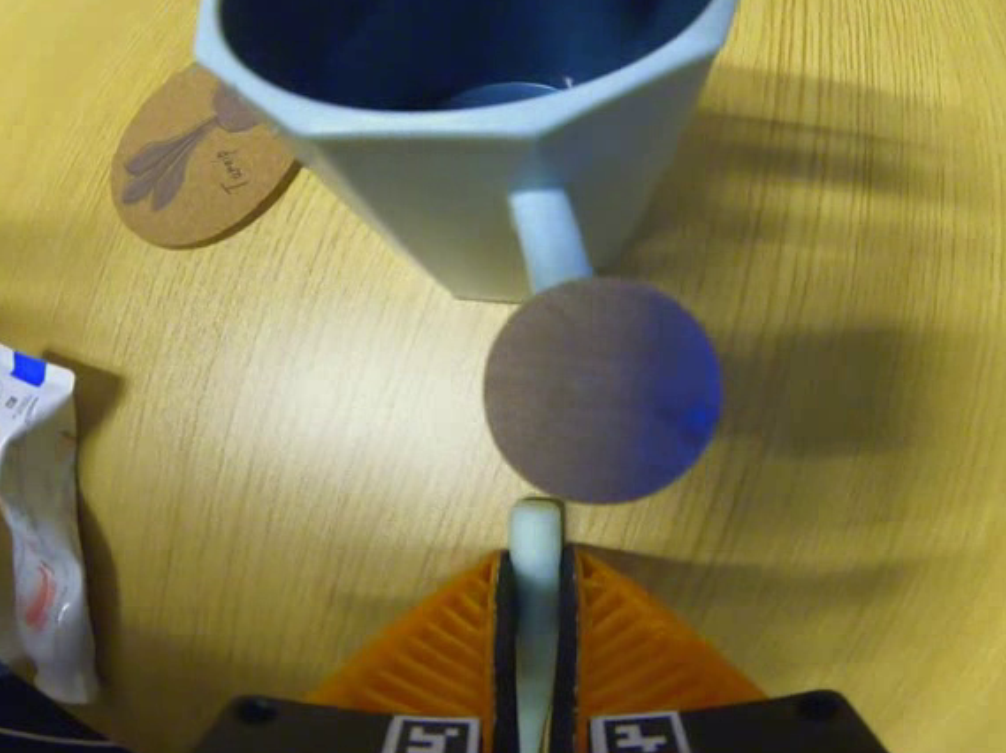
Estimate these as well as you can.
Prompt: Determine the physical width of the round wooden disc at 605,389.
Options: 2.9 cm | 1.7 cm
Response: 1.7 cm

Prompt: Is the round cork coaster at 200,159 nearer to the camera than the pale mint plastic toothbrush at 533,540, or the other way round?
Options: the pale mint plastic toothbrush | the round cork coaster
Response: the pale mint plastic toothbrush

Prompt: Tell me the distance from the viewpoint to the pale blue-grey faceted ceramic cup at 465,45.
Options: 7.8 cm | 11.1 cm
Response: 11.1 cm

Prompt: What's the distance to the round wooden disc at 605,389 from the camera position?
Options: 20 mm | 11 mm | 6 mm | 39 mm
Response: 39 mm

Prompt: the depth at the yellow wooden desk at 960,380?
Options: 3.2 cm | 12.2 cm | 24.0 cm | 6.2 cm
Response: 12.2 cm

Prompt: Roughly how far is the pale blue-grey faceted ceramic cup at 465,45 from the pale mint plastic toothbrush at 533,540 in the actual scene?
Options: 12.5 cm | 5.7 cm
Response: 12.5 cm

